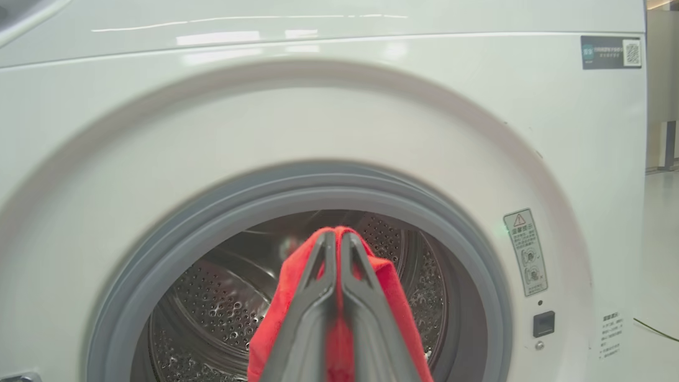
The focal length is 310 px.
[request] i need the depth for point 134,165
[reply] Around 0.173 m.
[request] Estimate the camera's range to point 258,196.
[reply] Its depth is about 0.194 m.
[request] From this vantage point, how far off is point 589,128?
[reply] 0.223 m or so.
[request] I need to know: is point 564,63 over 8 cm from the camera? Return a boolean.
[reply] True
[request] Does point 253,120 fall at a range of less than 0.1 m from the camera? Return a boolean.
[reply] False
